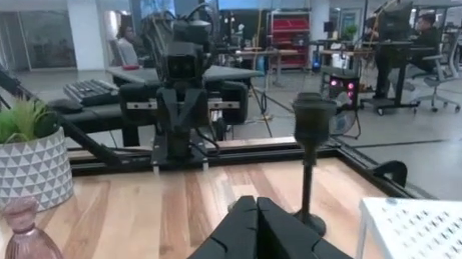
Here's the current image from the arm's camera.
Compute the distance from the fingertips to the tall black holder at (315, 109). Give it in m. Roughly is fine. about 0.12 metres
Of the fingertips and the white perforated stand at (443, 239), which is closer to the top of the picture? the fingertips
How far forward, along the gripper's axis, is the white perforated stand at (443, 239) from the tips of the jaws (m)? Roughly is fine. about 0.10 metres
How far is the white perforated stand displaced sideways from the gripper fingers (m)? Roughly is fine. 0.14 metres to the right
